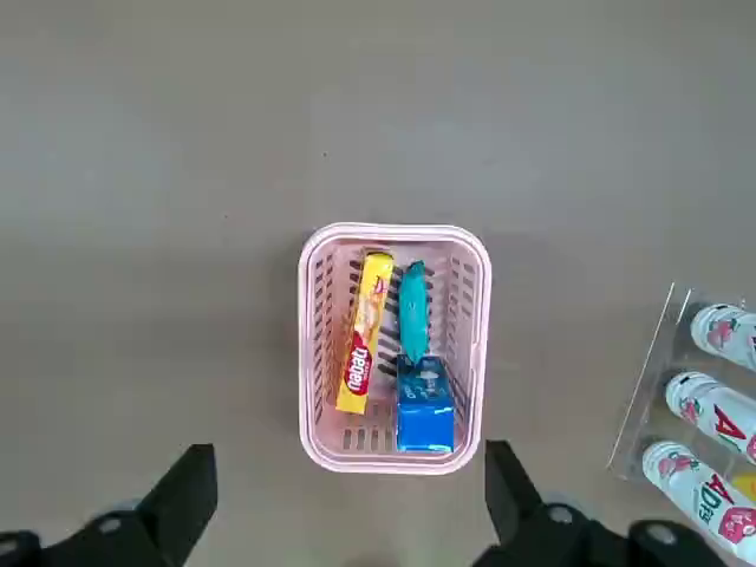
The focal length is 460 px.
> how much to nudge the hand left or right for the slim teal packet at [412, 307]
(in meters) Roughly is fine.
right: 0.05 m
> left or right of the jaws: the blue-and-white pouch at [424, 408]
right
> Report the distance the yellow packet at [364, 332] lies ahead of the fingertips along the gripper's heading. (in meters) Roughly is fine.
0.38 m
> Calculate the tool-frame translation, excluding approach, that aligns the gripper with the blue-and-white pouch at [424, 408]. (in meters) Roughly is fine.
right: 0.05 m; down: 0.11 m
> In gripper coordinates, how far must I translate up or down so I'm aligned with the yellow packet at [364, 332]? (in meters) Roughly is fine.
down: 0.05 m
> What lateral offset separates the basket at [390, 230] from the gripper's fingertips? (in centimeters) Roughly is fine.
right: 2 cm
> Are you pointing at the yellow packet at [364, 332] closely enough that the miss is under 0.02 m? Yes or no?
no
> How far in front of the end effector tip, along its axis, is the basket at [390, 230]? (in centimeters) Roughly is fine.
32 cm
